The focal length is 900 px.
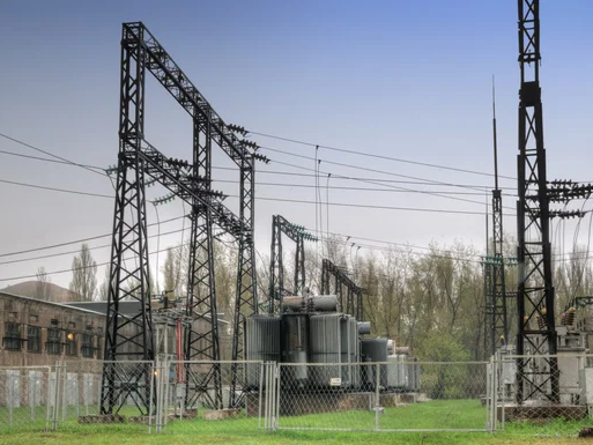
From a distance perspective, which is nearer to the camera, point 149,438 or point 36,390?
point 149,438

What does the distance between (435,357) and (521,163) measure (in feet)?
171

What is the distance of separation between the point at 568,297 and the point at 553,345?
55.6m

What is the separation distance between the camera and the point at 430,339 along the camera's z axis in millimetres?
77367

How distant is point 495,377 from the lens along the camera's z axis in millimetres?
19205

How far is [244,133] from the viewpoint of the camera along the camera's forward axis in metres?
42.0

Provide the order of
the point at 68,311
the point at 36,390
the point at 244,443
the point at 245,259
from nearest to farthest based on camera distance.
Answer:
1. the point at 244,443
2. the point at 36,390
3. the point at 245,259
4. the point at 68,311

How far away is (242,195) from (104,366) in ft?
54.5

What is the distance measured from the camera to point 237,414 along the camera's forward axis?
33.4m

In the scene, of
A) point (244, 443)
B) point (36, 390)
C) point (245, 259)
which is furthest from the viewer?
point (245, 259)

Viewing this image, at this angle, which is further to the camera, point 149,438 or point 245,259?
point 245,259

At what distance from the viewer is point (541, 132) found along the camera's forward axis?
26864 millimetres

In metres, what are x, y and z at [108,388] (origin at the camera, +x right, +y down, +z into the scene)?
(-5.61, 4.96, 26.70)

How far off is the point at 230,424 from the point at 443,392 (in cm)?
4092

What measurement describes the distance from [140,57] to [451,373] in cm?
5022

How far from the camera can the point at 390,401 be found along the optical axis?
45278 millimetres

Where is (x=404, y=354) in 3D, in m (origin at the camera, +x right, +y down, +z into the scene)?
(7.32, 8.97, 61.28)

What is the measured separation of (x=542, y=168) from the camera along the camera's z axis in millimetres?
26539

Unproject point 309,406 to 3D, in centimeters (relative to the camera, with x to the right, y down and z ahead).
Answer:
(48, 702, 3431)

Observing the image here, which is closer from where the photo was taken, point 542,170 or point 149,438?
point 149,438

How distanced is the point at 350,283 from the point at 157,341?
3317cm

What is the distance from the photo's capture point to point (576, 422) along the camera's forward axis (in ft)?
75.8

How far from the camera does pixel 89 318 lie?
57050 millimetres
